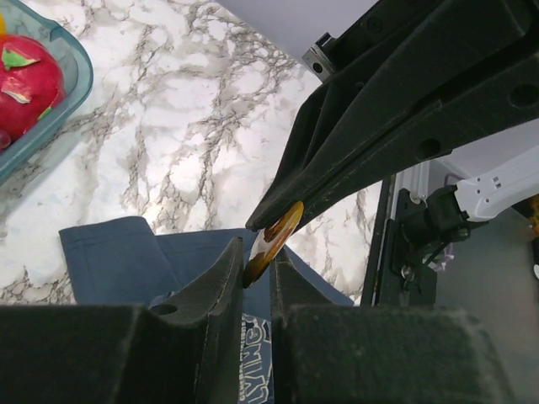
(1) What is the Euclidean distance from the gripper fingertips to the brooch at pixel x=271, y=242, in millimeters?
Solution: 20
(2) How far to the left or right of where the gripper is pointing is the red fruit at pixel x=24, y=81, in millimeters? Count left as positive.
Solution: +243
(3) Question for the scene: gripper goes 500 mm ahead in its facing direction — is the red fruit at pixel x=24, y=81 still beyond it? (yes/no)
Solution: No.
